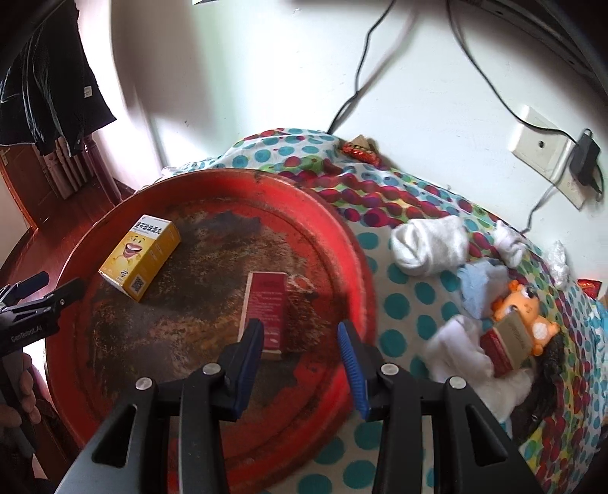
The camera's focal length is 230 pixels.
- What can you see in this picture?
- A worn red round tray holding a yellow box and a dark red box sits on a colourful dotted cloth, with white bundled cloths, an orange toy and other small items to the right, and black gripper fingers in front.
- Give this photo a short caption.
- Two small boxes on a worn round tray beside a cluttered dotted cloth.
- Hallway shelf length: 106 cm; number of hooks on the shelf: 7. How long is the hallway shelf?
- The hallway shelf is 106 cm long.
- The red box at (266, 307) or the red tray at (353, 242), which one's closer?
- It's the red box.
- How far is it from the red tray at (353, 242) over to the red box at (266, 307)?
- Approximately 3.4 inches.
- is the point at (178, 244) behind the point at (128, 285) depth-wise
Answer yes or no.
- Yes
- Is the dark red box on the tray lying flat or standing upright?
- It is lying flat on the tray.
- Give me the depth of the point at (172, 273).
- Approximately 8.3 inches.
